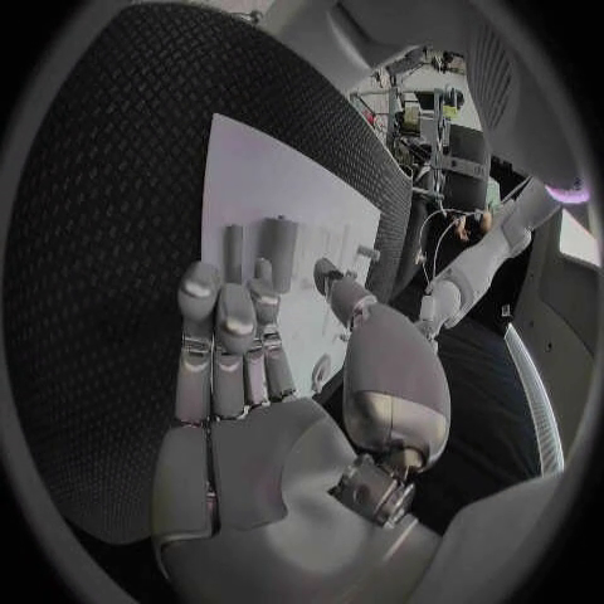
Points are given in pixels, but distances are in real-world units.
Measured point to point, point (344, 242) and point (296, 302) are 12.4 cm apart.
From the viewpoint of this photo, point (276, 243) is 15.6 cm away.
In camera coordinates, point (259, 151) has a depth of 13.4 cm.
